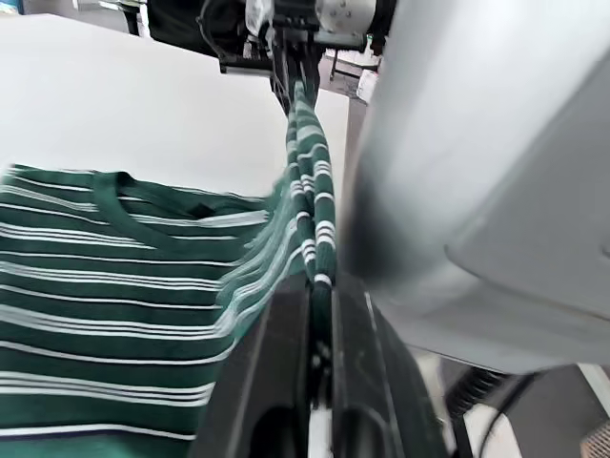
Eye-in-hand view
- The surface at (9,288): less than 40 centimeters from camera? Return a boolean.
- true
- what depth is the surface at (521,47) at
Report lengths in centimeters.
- 7.7 centimeters
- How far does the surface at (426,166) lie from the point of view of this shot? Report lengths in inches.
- 4.2 inches
